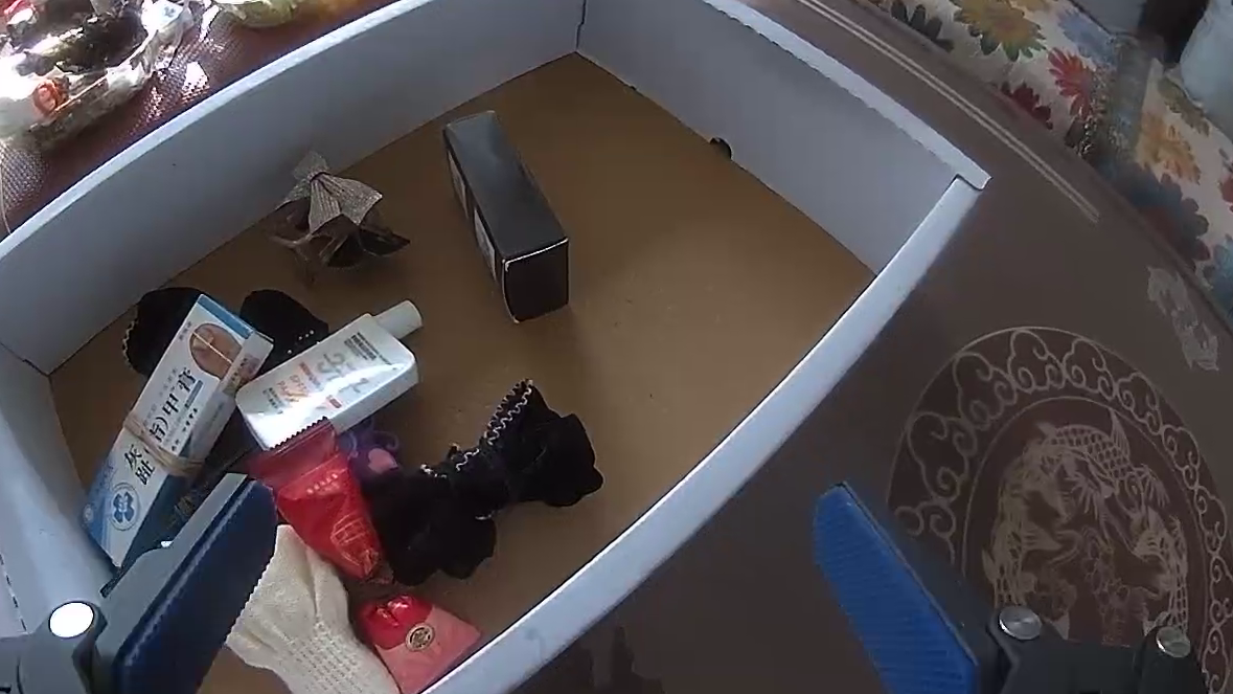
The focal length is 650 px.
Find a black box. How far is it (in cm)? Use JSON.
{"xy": [520, 236], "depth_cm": 29.7}
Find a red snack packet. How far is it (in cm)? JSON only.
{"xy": [415, 637], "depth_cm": 23.3}
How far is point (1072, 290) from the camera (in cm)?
35.4
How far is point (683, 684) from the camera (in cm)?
24.0
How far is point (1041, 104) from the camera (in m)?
0.63
